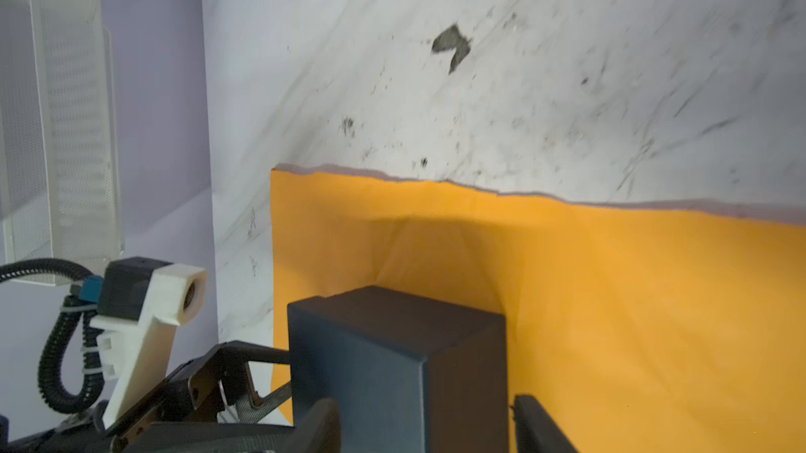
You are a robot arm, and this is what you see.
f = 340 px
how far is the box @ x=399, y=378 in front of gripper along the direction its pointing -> 5.3 centimetres
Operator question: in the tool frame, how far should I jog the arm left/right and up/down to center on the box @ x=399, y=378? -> 1.0 centimetres left and 4.9 centimetres down
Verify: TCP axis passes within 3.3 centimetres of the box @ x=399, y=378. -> Nope
